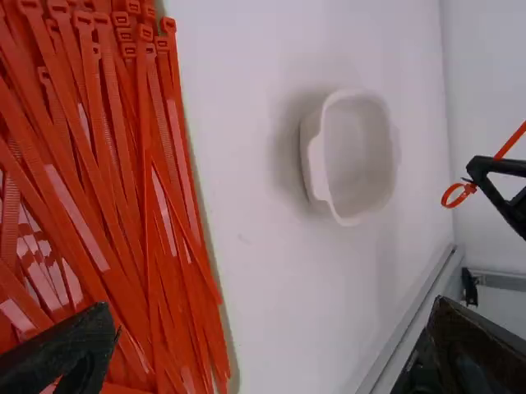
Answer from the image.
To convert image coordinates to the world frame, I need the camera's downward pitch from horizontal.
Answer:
Roughly 42°
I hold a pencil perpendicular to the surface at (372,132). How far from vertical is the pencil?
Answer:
Roughly 73°
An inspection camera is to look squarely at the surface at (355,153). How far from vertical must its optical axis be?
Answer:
Roughly 3°
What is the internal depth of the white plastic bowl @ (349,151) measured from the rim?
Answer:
Roughly 40 mm
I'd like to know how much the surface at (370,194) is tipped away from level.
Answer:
Roughly 78°
